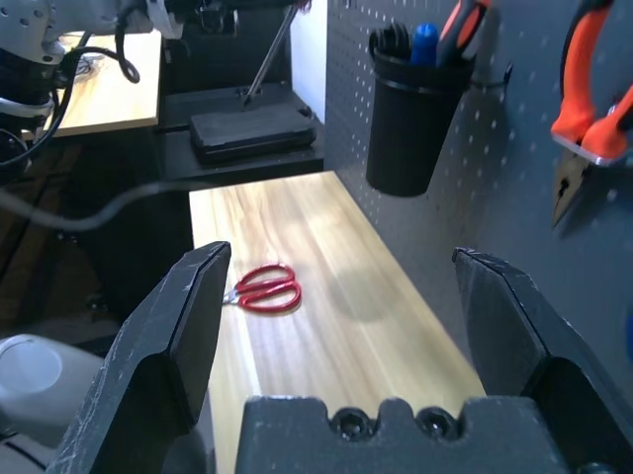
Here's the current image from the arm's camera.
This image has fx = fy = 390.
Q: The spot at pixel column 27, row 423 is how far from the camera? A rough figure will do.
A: about 36cm
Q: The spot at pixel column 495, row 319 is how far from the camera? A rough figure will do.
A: about 10cm
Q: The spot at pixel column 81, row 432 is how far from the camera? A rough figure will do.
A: about 6cm
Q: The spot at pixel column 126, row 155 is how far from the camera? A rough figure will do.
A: about 86cm
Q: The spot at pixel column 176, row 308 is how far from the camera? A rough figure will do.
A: about 9cm
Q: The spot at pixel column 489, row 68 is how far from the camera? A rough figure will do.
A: about 34cm
